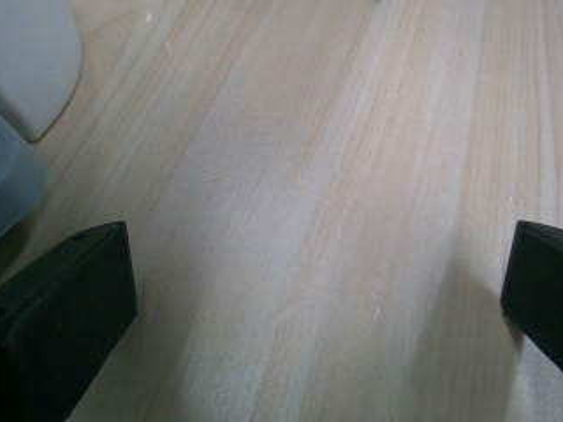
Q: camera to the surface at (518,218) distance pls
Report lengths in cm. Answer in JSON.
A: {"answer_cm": 10.7}
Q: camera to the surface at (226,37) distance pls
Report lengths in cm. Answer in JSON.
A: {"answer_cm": 14.0}
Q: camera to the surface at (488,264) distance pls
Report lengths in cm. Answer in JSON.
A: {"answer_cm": 10.1}
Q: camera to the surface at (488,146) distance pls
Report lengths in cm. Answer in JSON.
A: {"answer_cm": 11.8}
